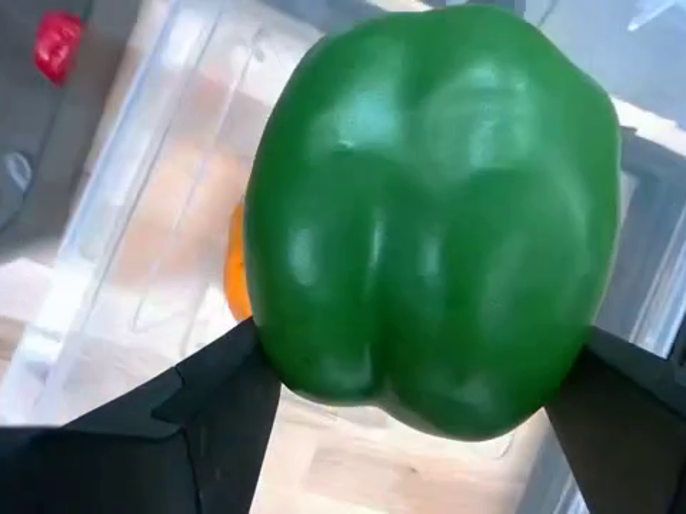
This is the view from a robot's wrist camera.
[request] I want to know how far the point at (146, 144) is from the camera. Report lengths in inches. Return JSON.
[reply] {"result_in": 10.7}
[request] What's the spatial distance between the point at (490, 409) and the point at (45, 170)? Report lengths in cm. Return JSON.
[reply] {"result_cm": 27.8}
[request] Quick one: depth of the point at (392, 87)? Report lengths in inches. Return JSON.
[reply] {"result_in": 2.9}
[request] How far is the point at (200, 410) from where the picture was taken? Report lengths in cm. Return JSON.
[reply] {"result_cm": 6.5}
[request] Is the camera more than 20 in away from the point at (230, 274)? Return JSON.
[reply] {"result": false}
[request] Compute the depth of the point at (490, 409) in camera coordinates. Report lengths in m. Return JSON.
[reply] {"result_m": 0.076}
